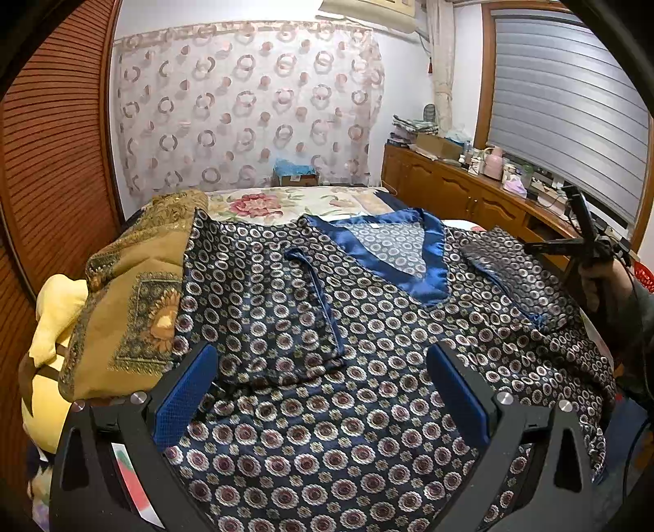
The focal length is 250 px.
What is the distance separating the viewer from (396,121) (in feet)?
6.09

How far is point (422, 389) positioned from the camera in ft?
0.59

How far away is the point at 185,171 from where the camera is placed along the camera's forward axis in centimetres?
169.5

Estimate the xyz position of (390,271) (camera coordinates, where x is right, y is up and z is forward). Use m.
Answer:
(0.090, 0.004, 0.309)

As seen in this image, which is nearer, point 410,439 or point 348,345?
point 410,439

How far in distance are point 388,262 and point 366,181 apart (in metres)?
2.13

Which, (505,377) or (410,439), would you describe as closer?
(410,439)

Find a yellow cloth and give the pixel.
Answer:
[53,323]

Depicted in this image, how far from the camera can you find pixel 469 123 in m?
1.53

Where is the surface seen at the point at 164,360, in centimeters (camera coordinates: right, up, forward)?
(-11.1, -6.1, 14.8)

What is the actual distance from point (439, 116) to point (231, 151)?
1.81 meters

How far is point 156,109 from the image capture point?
1.30 meters

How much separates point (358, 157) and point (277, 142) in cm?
74.1

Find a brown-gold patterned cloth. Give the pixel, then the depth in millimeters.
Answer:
(135, 295), 184 millimeters

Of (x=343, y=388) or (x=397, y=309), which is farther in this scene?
(x=397, y=309)

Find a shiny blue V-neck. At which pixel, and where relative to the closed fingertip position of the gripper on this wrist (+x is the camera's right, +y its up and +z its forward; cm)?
(421, 262), offset (14.1, 5.2, 19.8)

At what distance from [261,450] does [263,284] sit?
0.579ft

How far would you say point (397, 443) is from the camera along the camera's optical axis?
5.59 inches

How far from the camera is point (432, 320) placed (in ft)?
0.79

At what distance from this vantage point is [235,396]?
164mm
